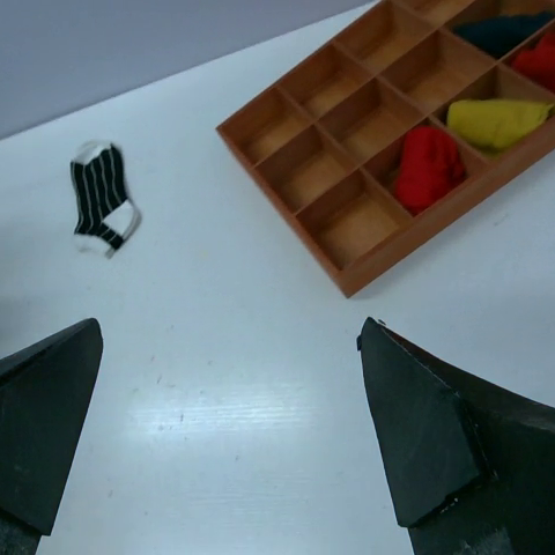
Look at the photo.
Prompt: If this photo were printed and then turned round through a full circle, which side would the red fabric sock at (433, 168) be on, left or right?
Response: right

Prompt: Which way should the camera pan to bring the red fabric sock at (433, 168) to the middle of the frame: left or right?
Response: right

